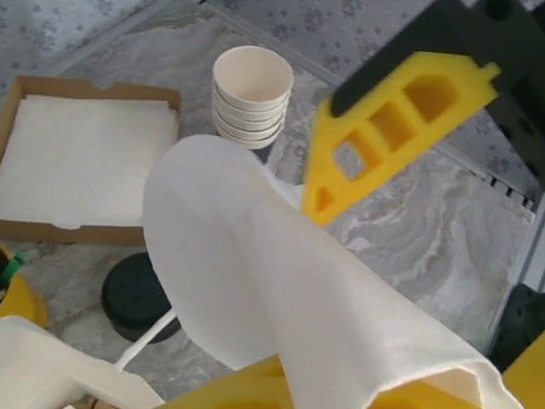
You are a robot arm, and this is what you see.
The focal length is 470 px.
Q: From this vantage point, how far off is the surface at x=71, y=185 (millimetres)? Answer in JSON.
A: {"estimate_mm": 599}
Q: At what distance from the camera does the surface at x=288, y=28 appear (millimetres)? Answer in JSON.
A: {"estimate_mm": 868}
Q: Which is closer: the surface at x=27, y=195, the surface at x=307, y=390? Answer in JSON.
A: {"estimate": "surface at x=307, y=390"}
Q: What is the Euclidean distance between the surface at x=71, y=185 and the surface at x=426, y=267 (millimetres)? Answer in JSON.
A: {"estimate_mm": 472}
